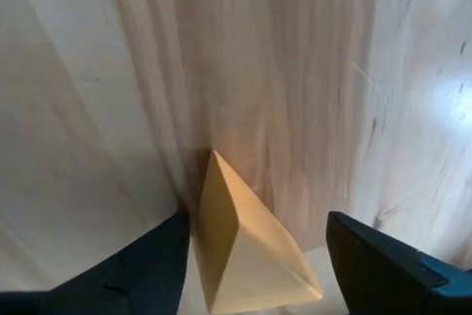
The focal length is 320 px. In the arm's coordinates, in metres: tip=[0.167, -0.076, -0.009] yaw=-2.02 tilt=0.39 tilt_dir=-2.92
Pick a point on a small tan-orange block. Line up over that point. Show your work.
Small tan-orange block: at (245, 243)
Where the gripper would land: (261, 226)
Offset right in the image: about -0.012 m
Offset up in the image: about 0.019 m (as if seen from straight overhead; perspective puts the point's pixel below the landing spot)
Image right, in the arm's axes = (cos(yaw), sin(yaw)) = (cos(-2.02), sin(-2.02)) = (-0.434, -0.901)
Image up, in the arm's axes = (-sin(yaw), cos(yaw)) = (0.901, -0.434)
Move = offset right * image right + offset up * image up = -0.012 * (-0.434, -0.901) + 0.019 * (0.901, -0.434) = (0.022, 0.003) m
Goal = tip + move = (0.167, -0.076) + (0.022, 0.003) = (0.189, -0.073) m
Length of the move = sqrt(0.022^2 + 0.003^2) = 0.022 m
Lined up before moving (within 0.02 m)? 0.022 >= 0.02, so no
